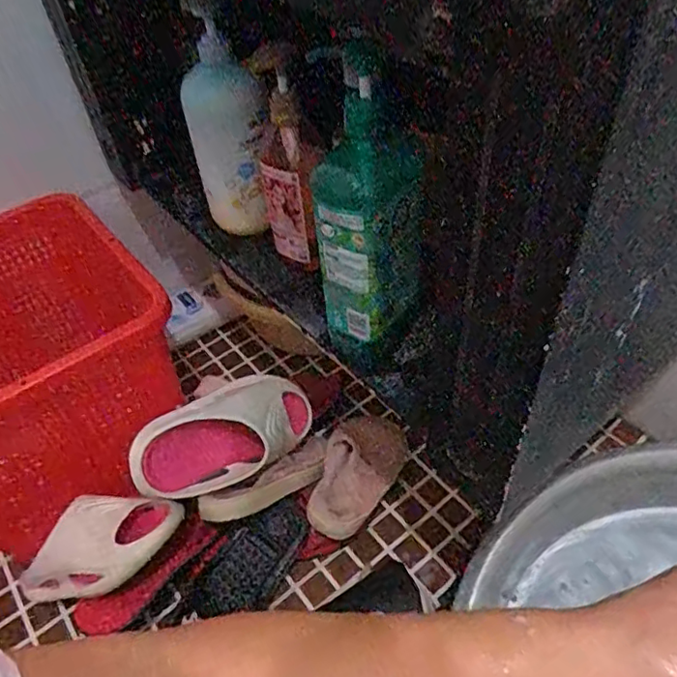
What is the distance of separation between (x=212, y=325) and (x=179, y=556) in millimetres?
473

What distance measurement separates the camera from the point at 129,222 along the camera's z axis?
2.628 ft

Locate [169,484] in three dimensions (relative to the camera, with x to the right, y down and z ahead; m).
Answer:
(-0.206, 0.178, 0.698)

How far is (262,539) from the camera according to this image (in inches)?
29.58

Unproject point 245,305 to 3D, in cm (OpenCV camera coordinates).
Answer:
(-17.4, -6.2, 106.2)

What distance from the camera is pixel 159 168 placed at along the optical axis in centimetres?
67.4

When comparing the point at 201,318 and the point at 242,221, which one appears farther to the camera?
the point at 201,318

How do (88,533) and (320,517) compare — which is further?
(320,517)

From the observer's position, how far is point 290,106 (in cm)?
57.4

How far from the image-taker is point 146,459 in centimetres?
67.8

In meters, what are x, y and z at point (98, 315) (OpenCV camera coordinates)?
(-0.265, -0.025, 0.630)

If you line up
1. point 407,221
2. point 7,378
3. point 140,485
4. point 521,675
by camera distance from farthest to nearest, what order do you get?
point 140,485 → point 7,378 → point 407,221 → point 521,675

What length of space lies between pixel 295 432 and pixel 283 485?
3.43 inches

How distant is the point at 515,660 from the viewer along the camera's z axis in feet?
0.852

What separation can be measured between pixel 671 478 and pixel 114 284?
2.269 feet

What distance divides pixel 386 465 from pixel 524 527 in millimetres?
228

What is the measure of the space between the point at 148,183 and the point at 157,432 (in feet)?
1.008

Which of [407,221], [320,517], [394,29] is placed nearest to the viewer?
[394,29]

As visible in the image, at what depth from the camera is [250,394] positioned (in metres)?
0.779

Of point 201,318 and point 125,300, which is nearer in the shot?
point 125,300

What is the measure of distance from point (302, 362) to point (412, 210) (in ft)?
2.116

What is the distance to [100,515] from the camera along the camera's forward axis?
695 mm

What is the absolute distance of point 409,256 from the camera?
1.701 feet
